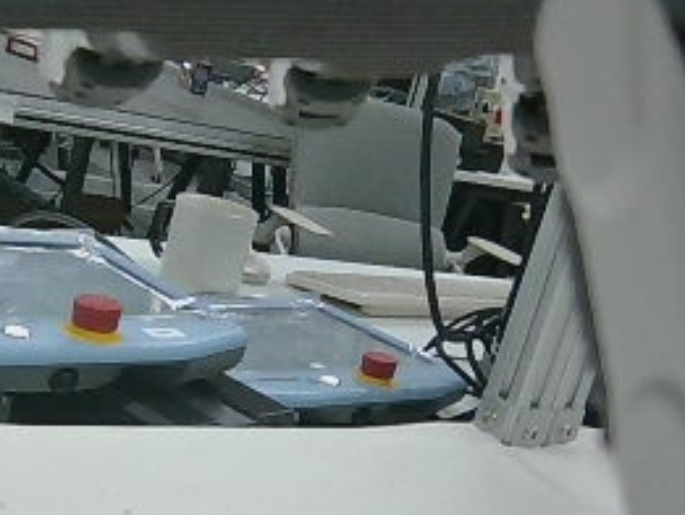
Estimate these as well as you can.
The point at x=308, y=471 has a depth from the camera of 0.625 metres.
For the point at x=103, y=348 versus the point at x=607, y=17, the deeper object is the point at x=103, y=348.
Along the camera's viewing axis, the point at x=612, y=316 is 0.087 metres out.
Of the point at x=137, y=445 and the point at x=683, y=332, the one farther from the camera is the point at x=137, y=445.
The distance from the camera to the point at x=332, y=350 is 1.042 metres.
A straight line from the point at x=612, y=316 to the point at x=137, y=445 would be 0.529 metres long.
